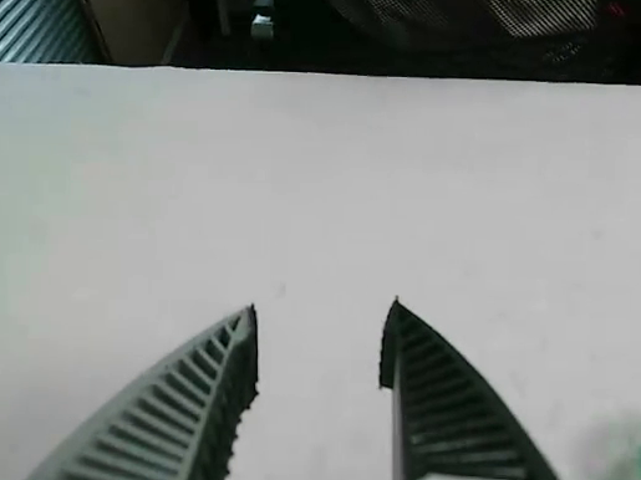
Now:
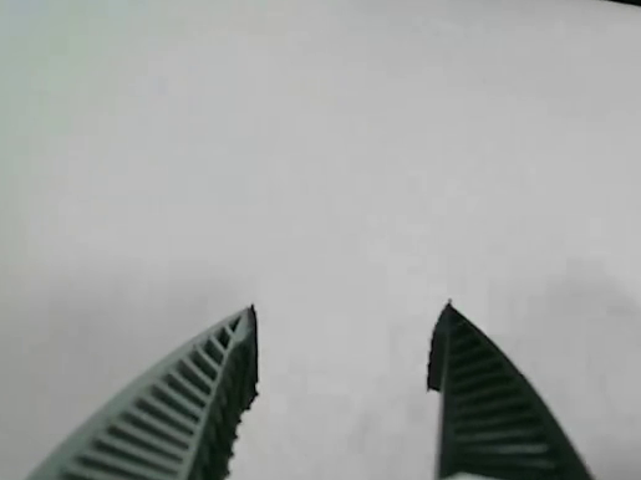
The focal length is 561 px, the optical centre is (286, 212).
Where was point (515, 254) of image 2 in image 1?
[441, 287]
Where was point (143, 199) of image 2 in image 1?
[112, 288]
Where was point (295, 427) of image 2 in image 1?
[261, 464]
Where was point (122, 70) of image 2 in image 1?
[88, 184]
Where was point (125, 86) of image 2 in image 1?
[90, 197]
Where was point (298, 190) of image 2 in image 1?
[247, 261]
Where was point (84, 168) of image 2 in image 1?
[58, 270]
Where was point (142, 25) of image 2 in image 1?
[103, 146]
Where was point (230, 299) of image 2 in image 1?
hidden
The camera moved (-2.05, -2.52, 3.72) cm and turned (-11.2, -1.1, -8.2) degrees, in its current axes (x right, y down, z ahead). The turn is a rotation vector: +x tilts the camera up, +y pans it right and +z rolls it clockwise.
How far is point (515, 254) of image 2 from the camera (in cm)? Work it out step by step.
In image 1: (441, 287)
Lens distortion: small
With the camera's turn undone = (441, 287) rotated by (11.2, 1.1, 8.2) degrees = (447, 199)
Disparity in x = 447 - 515 = -68 px
Pixels from centre = 447 - 286 = 161 px
Depth = (focal length × move right - pixels from centre × move ahead) / disparity = (561 × (-2.05) - 161 × 3.72) / (-68) = (-1150.05 - 598.92) / (-68) = -1748.97 / (-68) = 25.7 cm
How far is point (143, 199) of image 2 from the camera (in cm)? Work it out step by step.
In image 1: (112, 288)
Lens distortion: small
With the camera's turn undone = (112, 288) rotated by (11.2, 1.1, 8.2) degrees = (123, 153)
Disparity in y = 153 - 199 = -46 px
Pixels from centre = 153 - 212 = -59 px
Depth = (focal length × move down - pixels from centre × move ahead) / disparity = (561 × (-2.52) - (-59) × 3.72) / (-46) = (-1413.72 - (-219.48)) / (-46) = -1194.24 / (-46) = 26.0 cm
